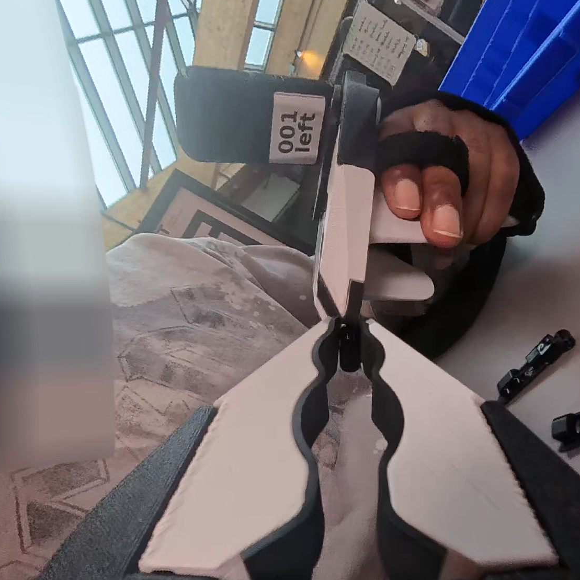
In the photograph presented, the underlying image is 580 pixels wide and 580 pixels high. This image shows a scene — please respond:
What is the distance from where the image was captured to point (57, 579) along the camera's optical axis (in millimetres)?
61

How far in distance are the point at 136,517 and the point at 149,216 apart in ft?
2.713

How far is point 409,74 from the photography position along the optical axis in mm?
2455

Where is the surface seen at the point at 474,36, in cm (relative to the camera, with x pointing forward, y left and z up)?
(48.6, -20.3, 26.9)

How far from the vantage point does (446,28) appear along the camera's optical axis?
2219mm

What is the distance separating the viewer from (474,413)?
0.278ft

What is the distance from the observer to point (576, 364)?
171mm

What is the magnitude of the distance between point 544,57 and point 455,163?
0.255m

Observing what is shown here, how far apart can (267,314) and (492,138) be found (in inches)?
9.06

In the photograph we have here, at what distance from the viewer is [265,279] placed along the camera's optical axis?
17.29 inches

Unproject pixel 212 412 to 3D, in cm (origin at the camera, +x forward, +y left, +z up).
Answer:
(9.3, 1.7, -2.8)

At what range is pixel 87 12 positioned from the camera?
5799mm

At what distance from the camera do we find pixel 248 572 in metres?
0.059

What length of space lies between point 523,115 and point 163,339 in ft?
1.270

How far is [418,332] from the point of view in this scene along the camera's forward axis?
0.370 metres

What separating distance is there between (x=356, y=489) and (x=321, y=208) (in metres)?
0.179

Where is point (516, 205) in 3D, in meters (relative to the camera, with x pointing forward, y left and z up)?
(0.225, -0.124, 0.045)

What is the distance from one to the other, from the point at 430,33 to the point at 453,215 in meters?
2.517
